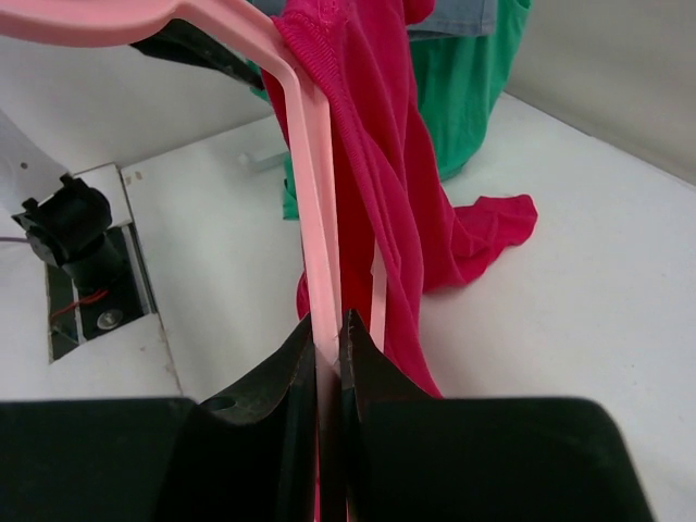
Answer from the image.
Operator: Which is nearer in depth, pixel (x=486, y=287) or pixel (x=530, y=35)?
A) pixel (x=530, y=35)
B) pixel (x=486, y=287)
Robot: B) pixel (x=486, y=287)
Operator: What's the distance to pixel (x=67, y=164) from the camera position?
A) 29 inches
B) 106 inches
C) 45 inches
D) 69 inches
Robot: A) 29 inches
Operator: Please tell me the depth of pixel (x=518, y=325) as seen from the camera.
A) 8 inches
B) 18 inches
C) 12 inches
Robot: B) 18 inches
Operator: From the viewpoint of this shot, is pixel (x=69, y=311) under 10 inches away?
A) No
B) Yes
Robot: A) No
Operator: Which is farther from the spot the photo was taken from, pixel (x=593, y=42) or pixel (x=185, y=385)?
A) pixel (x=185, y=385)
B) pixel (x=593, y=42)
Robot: B) pixel (x=593, y=42)
